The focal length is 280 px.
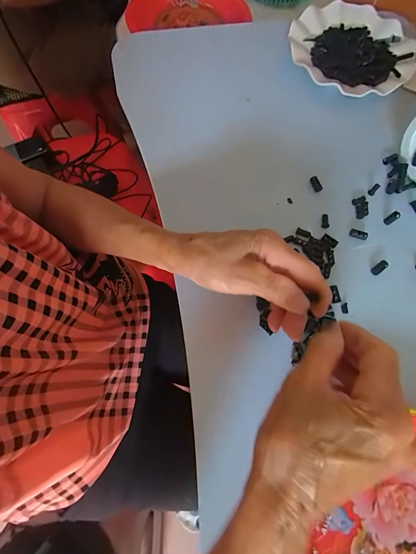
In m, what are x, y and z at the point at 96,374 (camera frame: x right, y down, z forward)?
(-0.127, 0.111, 0.329)

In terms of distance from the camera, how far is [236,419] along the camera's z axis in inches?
11.03

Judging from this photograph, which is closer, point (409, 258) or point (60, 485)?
point (409, 258)

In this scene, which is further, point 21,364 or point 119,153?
point 119,153

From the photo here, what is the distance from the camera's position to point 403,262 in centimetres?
29.5

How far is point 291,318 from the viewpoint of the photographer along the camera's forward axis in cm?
22.9

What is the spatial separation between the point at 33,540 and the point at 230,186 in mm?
752

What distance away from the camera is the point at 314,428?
0.147 m

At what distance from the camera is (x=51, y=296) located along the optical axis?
0.247 metres

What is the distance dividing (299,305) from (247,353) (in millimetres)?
96

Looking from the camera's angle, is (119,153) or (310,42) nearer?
(310,42)

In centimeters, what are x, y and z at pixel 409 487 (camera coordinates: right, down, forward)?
(16.7, 17.3, 23.1)

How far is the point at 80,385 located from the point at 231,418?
163 millimetres

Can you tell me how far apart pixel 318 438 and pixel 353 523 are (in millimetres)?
148

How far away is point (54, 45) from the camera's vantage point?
24.47 inches

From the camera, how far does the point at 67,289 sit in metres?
0.268

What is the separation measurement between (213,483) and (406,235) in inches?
12.80

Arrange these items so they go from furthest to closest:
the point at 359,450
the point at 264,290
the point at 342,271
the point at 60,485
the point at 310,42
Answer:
the point at 310,42 > the point at 60,485 > the point at 342,271 > the point at 264,290 > the point at 359,450

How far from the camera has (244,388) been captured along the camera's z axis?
0.935ft

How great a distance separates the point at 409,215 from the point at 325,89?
195mm

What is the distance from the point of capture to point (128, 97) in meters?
0.534

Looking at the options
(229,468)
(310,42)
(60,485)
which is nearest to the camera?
(229,468)

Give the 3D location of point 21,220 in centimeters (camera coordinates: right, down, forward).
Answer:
(-15.2, -4.7, 23.1)
